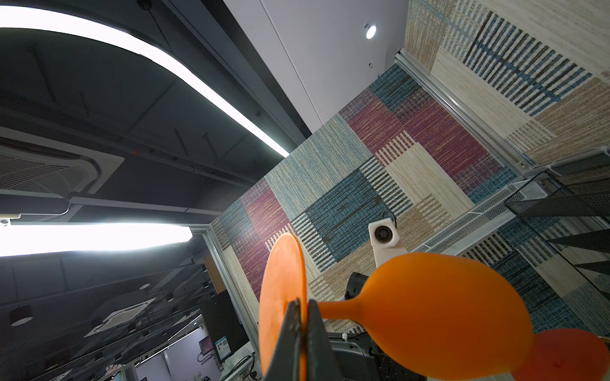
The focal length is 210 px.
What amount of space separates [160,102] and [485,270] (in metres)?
2.980

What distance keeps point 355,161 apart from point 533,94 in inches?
18.42

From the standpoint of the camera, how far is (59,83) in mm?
1809

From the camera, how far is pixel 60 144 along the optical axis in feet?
4.934

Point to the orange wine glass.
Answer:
[439,313]

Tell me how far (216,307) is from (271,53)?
71.89 inches

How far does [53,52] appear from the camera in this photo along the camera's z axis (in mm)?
1663

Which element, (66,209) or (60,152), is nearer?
(66,209)

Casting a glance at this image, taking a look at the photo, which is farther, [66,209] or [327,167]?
[327,167]

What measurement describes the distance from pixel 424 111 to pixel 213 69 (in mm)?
2391

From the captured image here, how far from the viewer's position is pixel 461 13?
0.502 meters

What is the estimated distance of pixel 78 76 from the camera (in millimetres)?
1849

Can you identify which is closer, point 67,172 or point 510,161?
point 510,161

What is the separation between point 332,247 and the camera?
2.581 feet

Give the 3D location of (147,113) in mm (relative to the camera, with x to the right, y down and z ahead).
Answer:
(-1724, -786, 2405)

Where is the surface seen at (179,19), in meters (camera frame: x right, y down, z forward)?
(-1.022, -1.317, 1.787)

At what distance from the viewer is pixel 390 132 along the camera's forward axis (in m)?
0.782

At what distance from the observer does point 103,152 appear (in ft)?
5.697
